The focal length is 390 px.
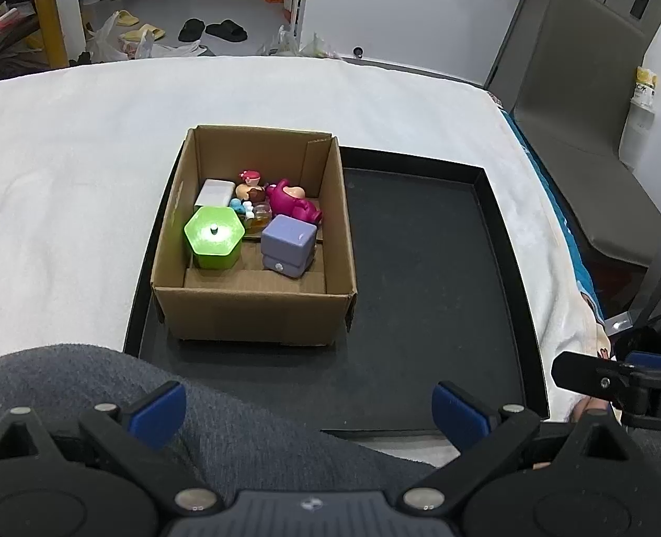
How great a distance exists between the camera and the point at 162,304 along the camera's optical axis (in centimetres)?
27.6

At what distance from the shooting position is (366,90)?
65.8cm

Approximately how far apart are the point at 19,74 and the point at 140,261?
4.741 ft

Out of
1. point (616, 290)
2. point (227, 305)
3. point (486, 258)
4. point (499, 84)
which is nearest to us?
point (227, 305)

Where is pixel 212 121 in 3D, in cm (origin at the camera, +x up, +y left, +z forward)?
(22.3, 17.4, 54.3)

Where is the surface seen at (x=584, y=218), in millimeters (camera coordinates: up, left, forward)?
(97, -455, 592)

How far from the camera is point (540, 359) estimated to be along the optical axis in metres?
0.365

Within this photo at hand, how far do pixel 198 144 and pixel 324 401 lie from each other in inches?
11.21

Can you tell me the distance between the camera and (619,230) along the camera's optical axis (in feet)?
1.998

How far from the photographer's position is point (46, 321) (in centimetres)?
31.8

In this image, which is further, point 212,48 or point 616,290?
point 212,48

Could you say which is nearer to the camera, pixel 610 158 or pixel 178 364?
pixel 178 364

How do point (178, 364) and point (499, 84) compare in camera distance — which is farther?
point (499, 84)

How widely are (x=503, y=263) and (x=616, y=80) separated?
78.7 cm

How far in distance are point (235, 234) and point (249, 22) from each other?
1978mm

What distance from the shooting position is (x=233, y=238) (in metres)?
0.350

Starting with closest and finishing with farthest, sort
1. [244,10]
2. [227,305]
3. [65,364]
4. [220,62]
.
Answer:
[65,364], [227,305], [220,62], [244,10]

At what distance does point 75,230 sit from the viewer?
1.270 feet

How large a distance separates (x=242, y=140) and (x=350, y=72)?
414 millimetres

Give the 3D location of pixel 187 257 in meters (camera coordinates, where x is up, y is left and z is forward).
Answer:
(0.012, 0.139, 0.367)

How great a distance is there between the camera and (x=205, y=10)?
6.128 ft

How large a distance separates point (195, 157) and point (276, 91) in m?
0.300

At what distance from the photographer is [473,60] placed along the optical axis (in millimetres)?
1528
